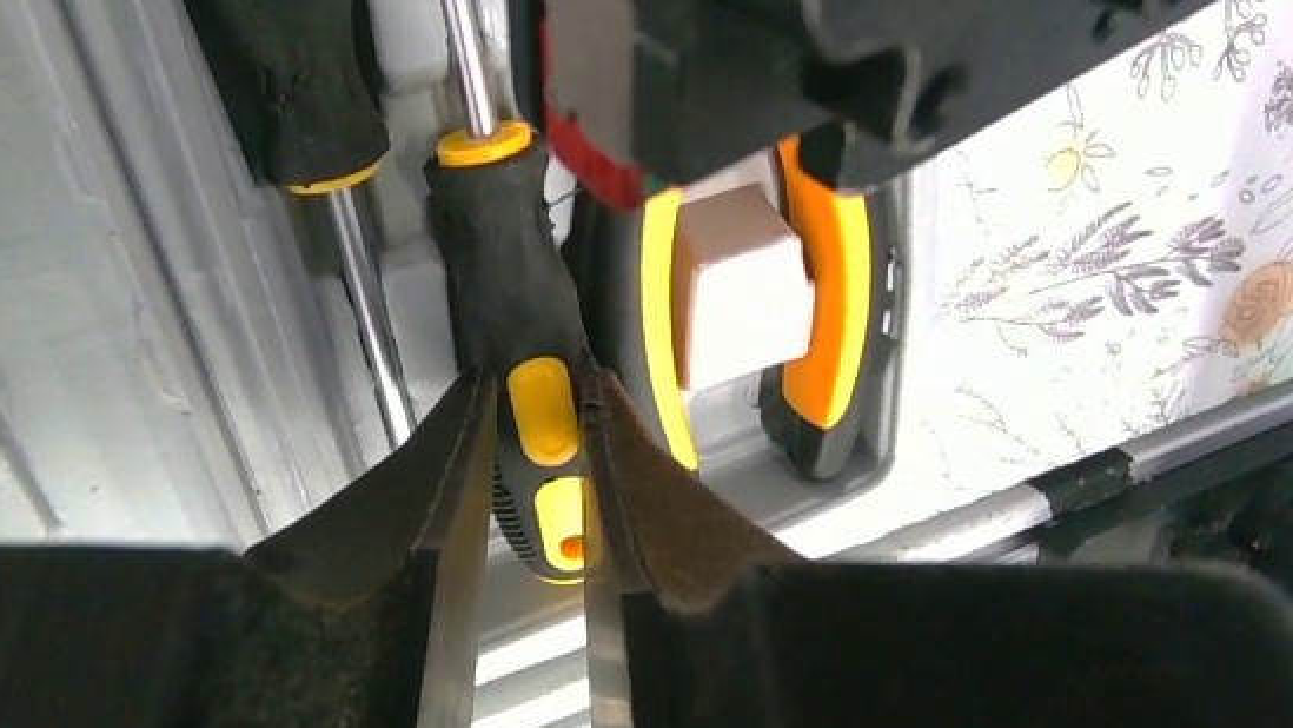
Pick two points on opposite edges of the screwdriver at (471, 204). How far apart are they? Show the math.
True span ~ 1.7 cm
Edge pixels: (431, 213), (543, 189)
Span in pixels = sqrt((543 - 431)**2 + (213 - 189)**2) = 115 px
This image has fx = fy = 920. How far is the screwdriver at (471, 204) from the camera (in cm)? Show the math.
Distance = focal length * true span / span in pixels = 920 * 1.7 / 115 = 13.6 cm
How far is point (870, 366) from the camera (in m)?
0.178
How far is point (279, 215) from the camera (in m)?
0.126
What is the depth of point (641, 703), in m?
0.052
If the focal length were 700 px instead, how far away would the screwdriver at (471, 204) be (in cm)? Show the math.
Distance = focal length * true span / span in pixels = 700 * 1.7 / 115 = 10.3 cm
